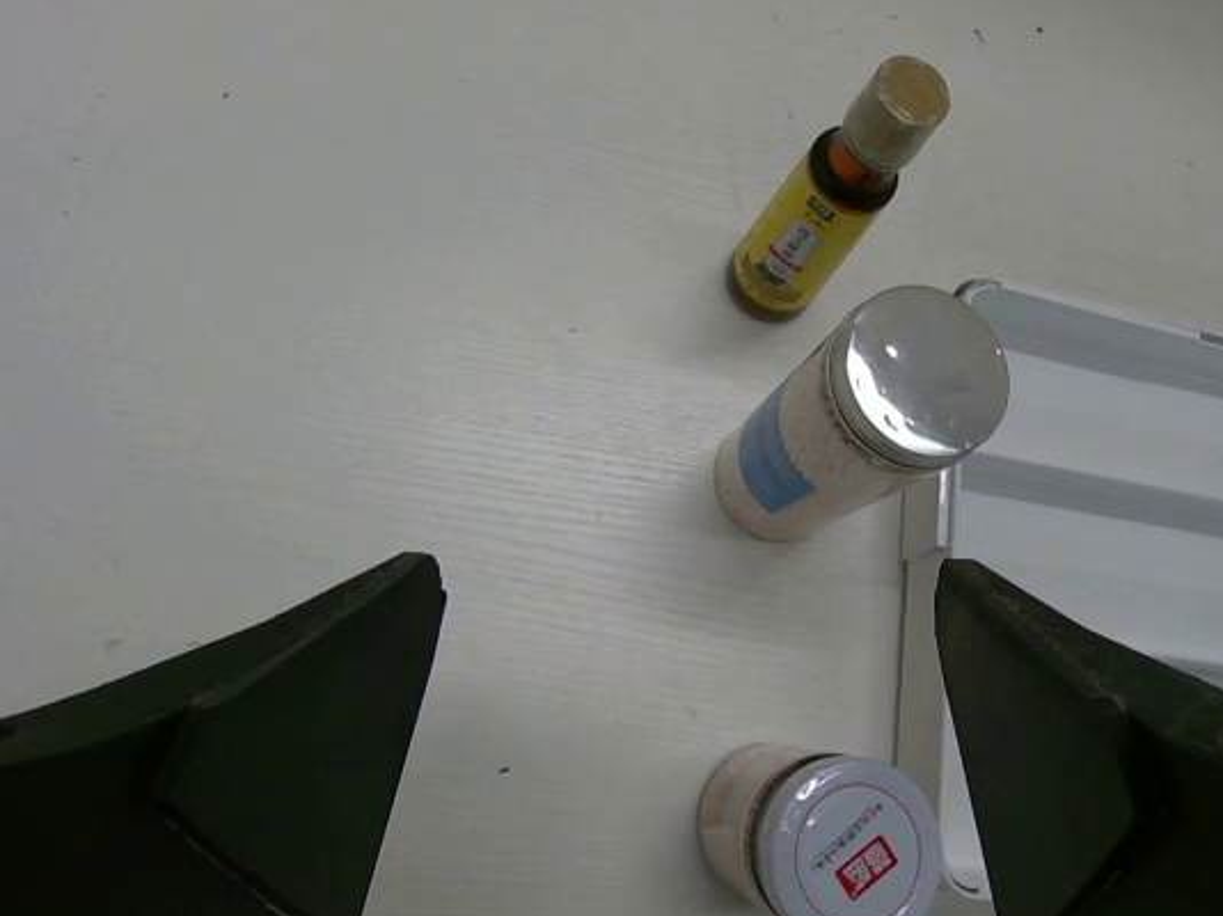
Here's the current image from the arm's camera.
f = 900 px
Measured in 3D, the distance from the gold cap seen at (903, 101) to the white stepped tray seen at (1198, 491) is 295 mm.
